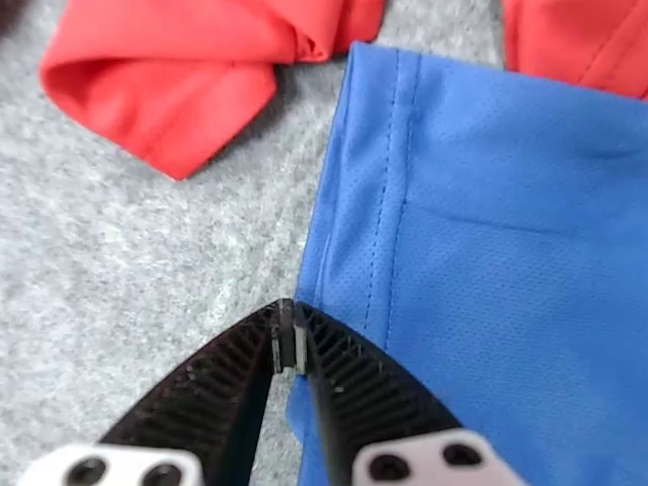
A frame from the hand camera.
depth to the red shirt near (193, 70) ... 106 mm.
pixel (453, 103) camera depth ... 118 mm.
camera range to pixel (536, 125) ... 116 mm.
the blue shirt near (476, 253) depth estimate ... 126 mm.
